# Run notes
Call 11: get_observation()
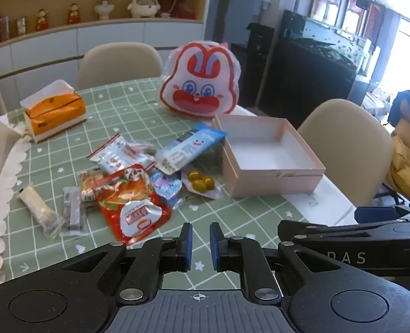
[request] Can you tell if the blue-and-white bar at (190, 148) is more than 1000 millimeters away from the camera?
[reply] no
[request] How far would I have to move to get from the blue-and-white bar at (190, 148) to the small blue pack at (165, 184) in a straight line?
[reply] around 87 millimeters
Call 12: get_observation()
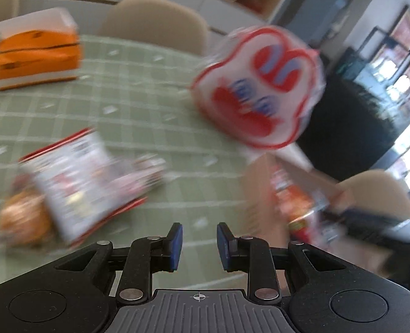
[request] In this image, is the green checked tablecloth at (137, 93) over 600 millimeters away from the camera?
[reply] no
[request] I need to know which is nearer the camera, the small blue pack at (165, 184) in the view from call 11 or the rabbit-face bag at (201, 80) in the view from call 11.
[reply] the small blue pack
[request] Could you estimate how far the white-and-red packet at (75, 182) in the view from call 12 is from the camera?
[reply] around 186 millimeters
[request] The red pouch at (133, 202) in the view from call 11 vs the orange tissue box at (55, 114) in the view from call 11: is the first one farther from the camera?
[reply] no
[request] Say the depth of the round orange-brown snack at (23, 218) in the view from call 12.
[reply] around 152 millimeters
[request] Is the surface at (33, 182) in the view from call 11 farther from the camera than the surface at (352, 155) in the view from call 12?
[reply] no
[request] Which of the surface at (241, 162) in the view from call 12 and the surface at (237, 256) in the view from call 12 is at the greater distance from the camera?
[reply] the surface at (241, 162) in the view from call 12
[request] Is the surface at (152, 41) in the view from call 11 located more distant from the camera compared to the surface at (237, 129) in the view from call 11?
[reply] yes
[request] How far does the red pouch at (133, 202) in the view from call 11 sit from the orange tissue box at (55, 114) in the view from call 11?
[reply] around 331 millimeters
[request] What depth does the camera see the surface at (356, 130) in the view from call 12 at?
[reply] around 1666 millimeters
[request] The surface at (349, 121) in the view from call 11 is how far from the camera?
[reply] around 715 millimeters
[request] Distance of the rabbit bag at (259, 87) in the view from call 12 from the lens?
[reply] around 346 millimeters
